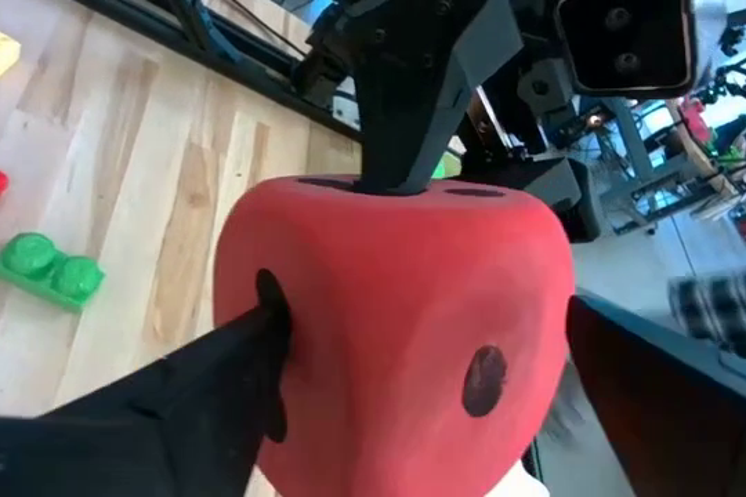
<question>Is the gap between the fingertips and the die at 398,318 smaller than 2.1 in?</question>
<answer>Yes.</answer>
